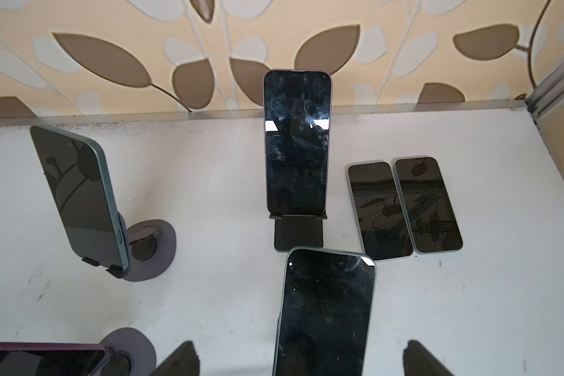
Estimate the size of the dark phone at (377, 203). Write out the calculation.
True span ≈ 14.5 cm
Opposite edges: (369, 163), (390, 258)
Span in the image = √((390 − 369)² + (258 − 163)²) = 97 px
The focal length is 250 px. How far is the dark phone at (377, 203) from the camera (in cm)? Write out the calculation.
Distance = focal length × true span ÷ span in the image = 250 × 14.5 ÷ 97 = 37.4 cm
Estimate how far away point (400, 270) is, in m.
0.348
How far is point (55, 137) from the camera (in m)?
0.217
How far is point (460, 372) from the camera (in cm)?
30.1
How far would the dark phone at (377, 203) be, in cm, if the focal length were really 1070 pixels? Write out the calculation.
Distance = focal length × true span ÷ span in the image = 1070 × 14.5 ÷ 97 = 159.9 cm
